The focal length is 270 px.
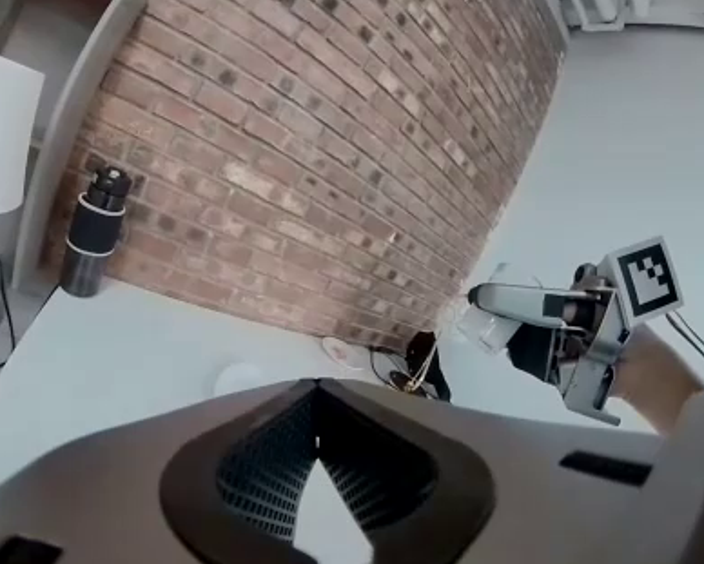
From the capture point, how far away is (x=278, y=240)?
0.671 metres

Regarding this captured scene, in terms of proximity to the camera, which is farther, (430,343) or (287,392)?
(430,343)

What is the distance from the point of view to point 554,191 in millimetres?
1022

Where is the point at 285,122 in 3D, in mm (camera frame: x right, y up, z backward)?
(-144, 361, -543)

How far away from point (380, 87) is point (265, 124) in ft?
1.069

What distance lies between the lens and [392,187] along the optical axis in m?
0.780

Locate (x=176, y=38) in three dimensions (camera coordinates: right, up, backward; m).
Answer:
(-0.332, 0.473, -0.344)

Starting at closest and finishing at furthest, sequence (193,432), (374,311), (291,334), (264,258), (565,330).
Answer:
(193,432) → (565,330) → (264,258) → (291,334) → (374,311)

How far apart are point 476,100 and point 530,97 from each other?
1.394 feet

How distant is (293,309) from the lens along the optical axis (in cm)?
79.4

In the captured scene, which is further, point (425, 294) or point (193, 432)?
point (425, 294)

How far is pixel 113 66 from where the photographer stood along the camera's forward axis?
306 mm

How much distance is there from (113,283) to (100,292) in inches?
2.11

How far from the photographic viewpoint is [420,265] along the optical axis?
1.000 metres

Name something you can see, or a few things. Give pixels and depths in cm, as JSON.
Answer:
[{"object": "dish", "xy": [247, 381], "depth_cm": 51.1}]

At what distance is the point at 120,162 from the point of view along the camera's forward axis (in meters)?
0.402

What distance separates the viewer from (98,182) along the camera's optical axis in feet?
1.058

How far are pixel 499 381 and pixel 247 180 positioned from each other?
1.119m
